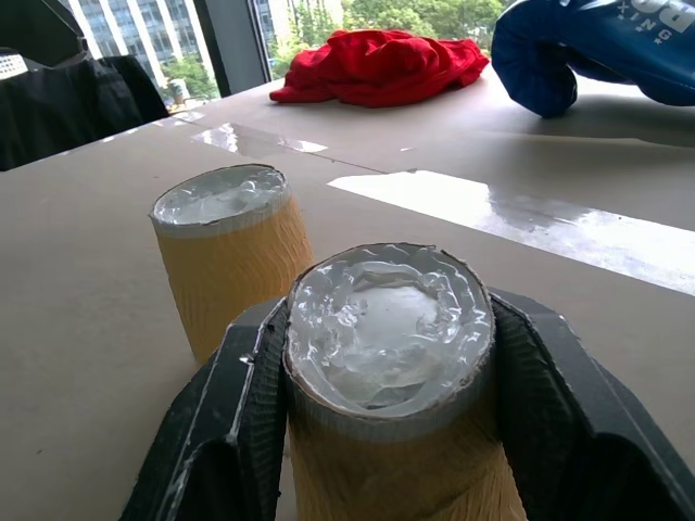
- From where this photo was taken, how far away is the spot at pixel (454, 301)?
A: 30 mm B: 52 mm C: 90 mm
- C: 90 mm
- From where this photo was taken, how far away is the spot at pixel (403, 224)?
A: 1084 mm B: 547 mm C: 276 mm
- C: 276 mm
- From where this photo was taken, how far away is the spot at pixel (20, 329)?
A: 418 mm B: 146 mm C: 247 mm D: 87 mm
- C: 247 mm
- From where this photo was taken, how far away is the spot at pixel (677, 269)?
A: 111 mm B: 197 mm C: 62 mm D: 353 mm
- B: 197 mm
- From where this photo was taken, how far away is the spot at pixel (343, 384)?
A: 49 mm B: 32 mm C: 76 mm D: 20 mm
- C: 76 mm
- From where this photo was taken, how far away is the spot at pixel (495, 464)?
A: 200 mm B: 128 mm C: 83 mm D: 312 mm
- C: 83 mm
